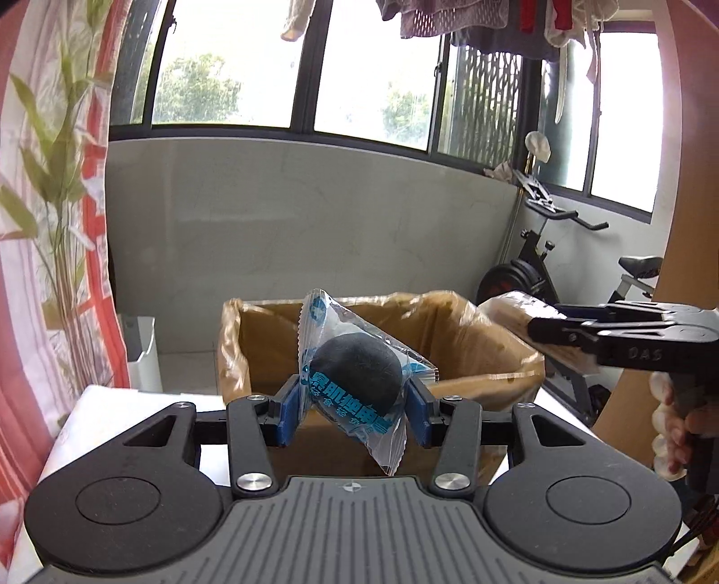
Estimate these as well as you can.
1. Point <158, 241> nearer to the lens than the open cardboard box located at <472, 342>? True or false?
false
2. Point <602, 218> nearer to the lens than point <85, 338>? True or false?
false
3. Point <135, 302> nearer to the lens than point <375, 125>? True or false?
true
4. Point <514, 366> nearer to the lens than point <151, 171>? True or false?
true
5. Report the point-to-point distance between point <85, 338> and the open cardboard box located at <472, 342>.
69.8 cm
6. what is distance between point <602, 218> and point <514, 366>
162.5 cm
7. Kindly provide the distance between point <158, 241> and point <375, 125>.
119.0 cm
